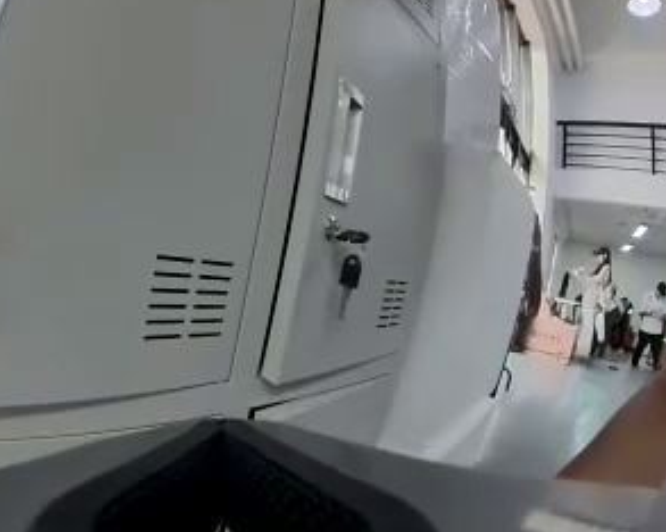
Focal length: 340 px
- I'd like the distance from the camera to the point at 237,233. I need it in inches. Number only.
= 9.7
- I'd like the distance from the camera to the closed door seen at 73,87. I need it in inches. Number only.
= 5.3
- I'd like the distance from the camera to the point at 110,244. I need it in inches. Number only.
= 6.7
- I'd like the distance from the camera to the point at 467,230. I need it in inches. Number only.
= 21.5
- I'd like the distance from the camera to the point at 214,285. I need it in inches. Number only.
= 9.4
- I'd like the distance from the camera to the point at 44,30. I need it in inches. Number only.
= 4.5
